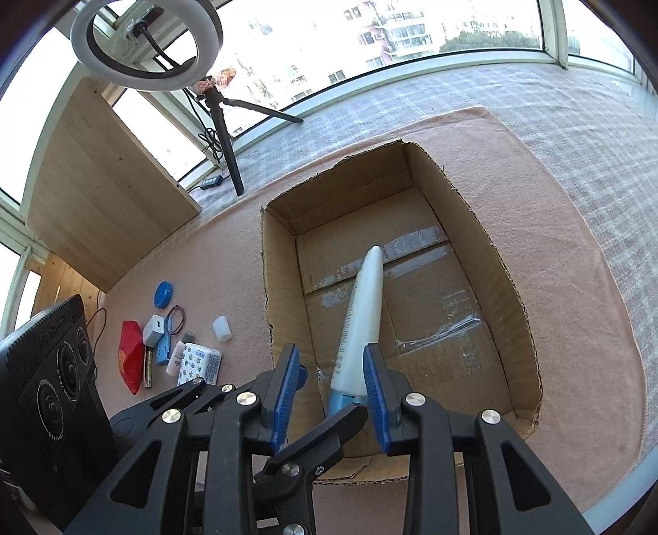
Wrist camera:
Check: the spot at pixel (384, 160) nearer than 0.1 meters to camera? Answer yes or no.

No.

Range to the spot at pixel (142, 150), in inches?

About 12 inches.

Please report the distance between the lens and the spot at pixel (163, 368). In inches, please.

About 13 inches.

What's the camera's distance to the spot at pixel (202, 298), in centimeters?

It's 34 centimeters away.

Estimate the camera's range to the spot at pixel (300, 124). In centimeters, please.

Approximately 43 centimeters.

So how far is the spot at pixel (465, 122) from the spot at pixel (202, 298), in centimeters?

Close to 46 centimeters.

